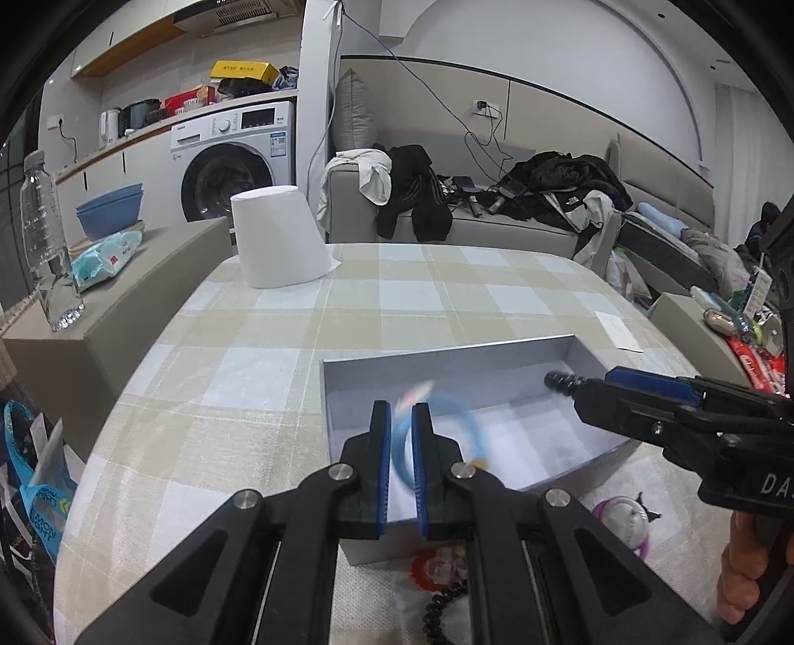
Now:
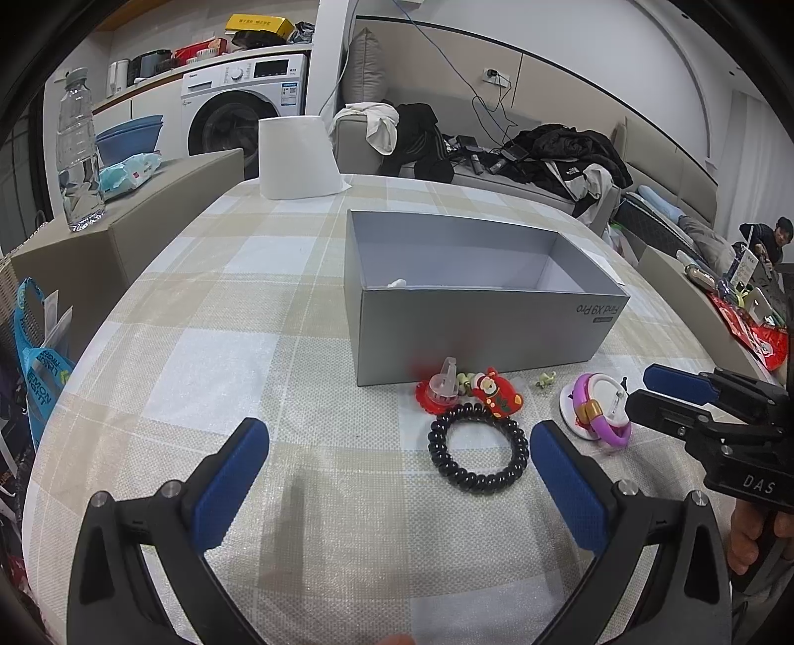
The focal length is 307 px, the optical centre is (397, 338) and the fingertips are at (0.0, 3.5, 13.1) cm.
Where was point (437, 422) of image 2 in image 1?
[432, 606]
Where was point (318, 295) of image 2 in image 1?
[302, 442]
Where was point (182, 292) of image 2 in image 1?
[162, 429]
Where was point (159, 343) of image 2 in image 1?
[145, 495]
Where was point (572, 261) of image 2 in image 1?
[589, 366]
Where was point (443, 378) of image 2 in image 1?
[439, 560]
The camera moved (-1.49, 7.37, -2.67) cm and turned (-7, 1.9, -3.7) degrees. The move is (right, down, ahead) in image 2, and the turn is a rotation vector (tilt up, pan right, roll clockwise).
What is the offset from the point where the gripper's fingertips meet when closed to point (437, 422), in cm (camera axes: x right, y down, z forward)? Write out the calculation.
Same point in image 1: (432, 606)
Lens distortion: too large to triangulate
Depth ≈ 14.6 cm
Right of the camera = (x − centre x) × depth / focal length = (437 − 397) × 14.6 / 307 = 1.9 cm
Down from the camera = (y − centre y) × depth / focal length = (422 − 338) × 14.6 / 307 = 4.0 cm
From the fingertips = (right, down, depth) − fingertips = (1.9, 4.0, 14.6) − (0.0, 3.5, 13.1) = (1.9, 0.5, 1.5) cm
Is that point where the fingertips would close? maybe
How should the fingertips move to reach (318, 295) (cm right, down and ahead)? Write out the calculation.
Same point in image 1: (302, 442)
Lens distortion: too large to triangulate
Depth ≈ 22.2 cm
Right of the camera ≈ -5.9 cm
Down from the camera ≈ -3.2 cm
From the fingertips = (right, down, depth) − fingertips = (-5.9, -3.2, 22.2) − (0.0, 3.5, 13.1) = (-5.9, -6.7, 9.1) cm
Is that point where the fingertips would close? no
